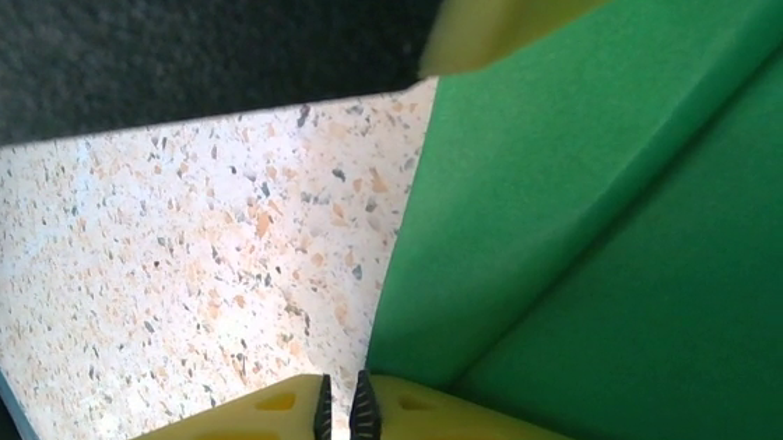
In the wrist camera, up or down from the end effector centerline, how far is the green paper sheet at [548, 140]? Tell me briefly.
Roughly 50 mm up.

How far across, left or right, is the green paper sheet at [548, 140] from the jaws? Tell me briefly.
23 mm to the right, roughly.

